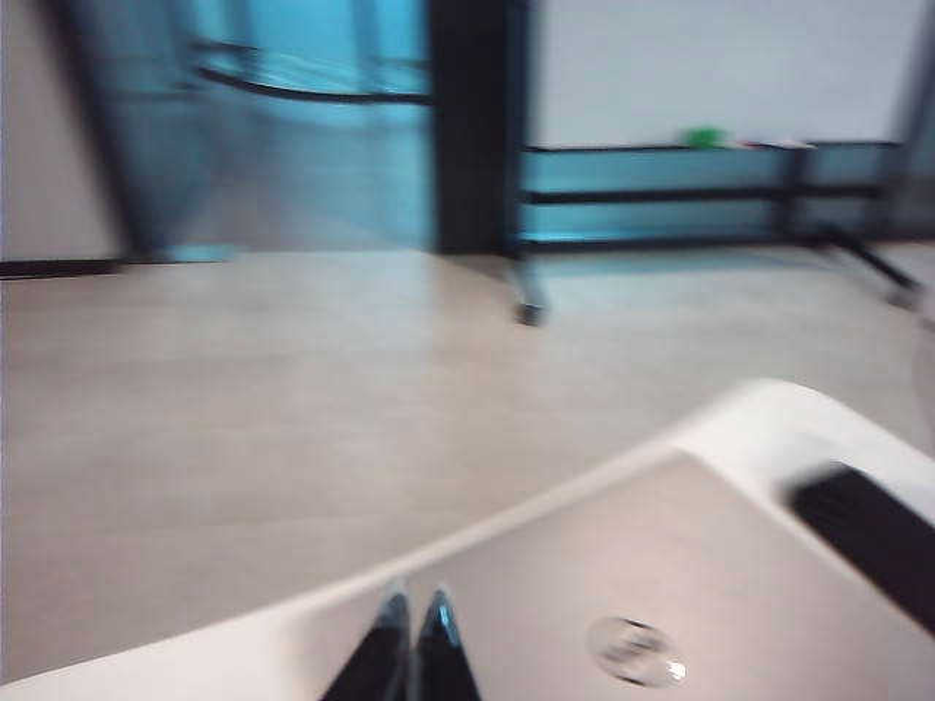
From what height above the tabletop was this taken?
333 millimeters

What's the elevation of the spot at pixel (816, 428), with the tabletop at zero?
0 millimeters

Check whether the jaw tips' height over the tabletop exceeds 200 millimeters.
Yep

